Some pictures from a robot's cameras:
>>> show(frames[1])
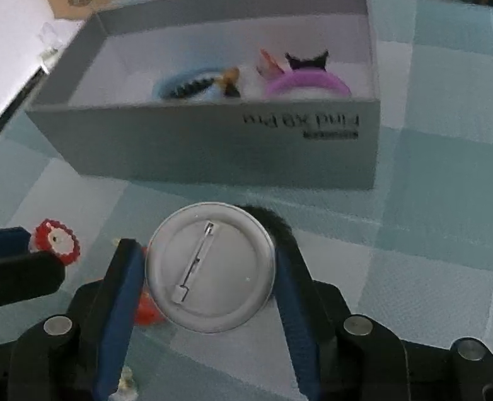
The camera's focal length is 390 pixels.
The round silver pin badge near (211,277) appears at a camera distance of one hundred eighteen millimetres.
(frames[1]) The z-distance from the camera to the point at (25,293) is one hundred thirty millimetres.
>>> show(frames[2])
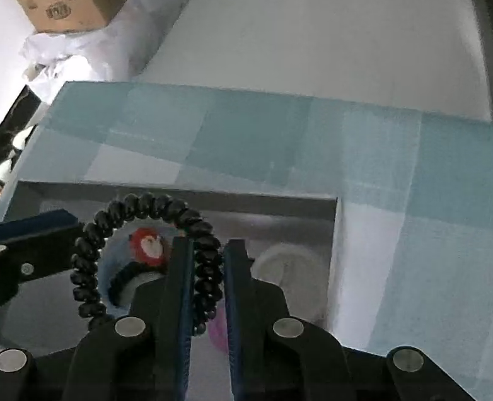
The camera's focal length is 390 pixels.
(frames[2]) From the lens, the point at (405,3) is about seven hundred seventy-one millimetres away.
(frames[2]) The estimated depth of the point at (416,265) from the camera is one hundred eighty-four millimetres.
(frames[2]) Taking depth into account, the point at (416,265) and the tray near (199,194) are one hundred fourteen millimetres apart.
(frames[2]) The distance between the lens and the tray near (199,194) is one hundred sixty-nine millimetres.
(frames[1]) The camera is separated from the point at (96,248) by two hundred four millimetres.
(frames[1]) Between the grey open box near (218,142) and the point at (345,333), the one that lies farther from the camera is the grey open box near (218,142).
